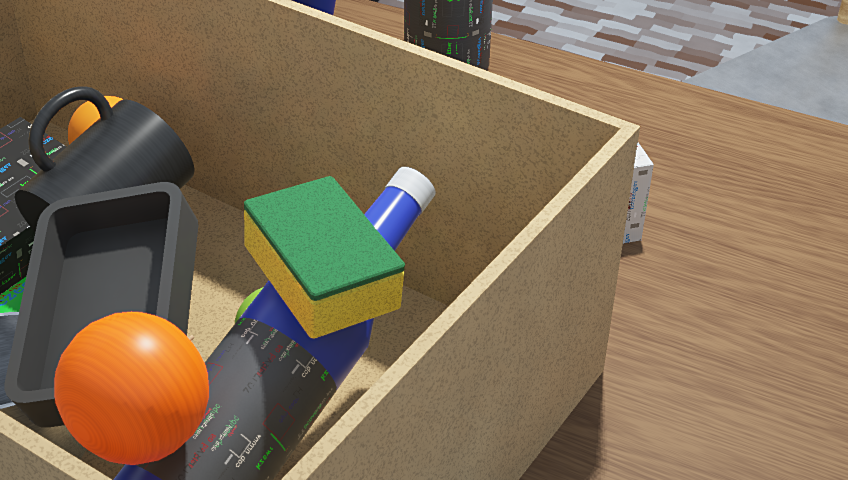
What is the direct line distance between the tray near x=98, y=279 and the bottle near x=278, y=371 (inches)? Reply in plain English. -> ~6.3 in
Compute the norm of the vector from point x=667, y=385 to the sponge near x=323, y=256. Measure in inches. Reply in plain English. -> 12.6 in
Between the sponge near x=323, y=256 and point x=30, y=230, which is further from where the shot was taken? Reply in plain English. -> Point x=30, y=230 is further.
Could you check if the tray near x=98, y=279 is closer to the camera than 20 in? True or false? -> false
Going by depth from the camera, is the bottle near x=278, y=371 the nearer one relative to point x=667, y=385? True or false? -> true
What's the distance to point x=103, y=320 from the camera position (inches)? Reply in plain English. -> It's about 26.2 in away.
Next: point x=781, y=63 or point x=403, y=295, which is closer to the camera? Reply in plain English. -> That would be point x=403, y=295.
